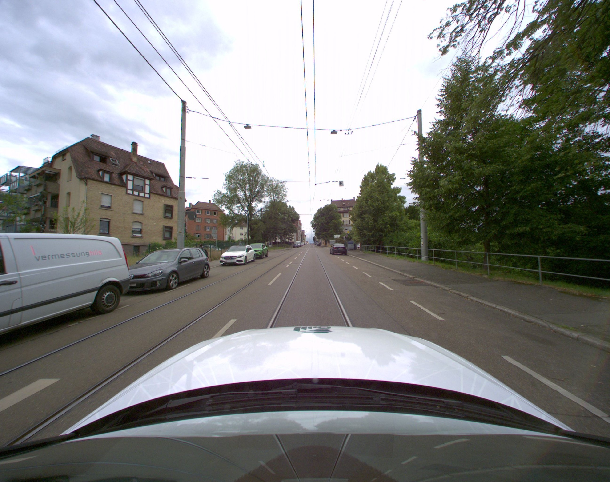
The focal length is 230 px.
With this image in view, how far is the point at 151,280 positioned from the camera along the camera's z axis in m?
7.45

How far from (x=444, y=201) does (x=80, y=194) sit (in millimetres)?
35354

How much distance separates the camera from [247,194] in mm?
51631

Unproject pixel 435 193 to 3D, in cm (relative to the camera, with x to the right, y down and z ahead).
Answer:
(510, -186, 922)

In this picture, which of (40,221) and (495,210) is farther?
(40,221)

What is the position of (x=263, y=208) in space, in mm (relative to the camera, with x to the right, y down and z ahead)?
(-11526, -7613, 57296)

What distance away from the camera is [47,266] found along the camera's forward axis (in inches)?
167

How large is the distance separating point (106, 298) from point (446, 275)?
11.3m

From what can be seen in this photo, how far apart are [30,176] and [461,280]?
47.8m

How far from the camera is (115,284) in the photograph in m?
5.81

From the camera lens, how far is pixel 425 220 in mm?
12672

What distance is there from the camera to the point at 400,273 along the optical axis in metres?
11.5

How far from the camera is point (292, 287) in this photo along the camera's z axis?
7.68 m

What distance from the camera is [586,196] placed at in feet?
33.8

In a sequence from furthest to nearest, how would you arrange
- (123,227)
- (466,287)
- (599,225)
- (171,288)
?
(123,227)
(599,225)
(171,288)
(466,287)

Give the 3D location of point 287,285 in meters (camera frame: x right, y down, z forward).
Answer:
(-0.75, 1.59, 8.00)

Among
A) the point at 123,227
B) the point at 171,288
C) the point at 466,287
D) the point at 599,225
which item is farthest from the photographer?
the point at 123,227

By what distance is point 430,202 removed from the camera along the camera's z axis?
396 inches

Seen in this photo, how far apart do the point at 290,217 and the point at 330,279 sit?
67.9m

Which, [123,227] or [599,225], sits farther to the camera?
[123,227]

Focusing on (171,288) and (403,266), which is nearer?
(171,288)

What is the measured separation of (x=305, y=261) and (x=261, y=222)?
3424 centimetres

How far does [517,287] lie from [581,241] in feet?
18.2
